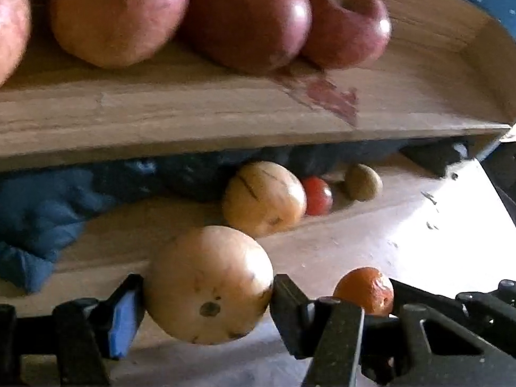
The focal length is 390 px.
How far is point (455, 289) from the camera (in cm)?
27.6
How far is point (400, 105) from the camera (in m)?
0.26
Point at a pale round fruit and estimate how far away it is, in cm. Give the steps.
Pixel: (208, 284)
Edge pixels: (145, 276), (270, 293)
Size in pixels = sqrt((270 - 145)^2 + (293 - 276)^2) = 126 px
True size: about 4.5 cm
Depth = focal length * true size / size in pixels = 390 * 4.5 / 126 = 13.9 cm
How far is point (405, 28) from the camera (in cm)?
31.2
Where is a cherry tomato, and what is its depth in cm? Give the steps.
Pixel: (320, 197)
Edge pixels: (315, 176), (320, 215)
Size in pixels = sqrt((320 - 315)^2 + (215 - 176)^2) = 39 px
True size: about 2.6 cm
Depth = focal length * true size / size in pixels = 390 * 2.6 / 39 = 26.0 cm
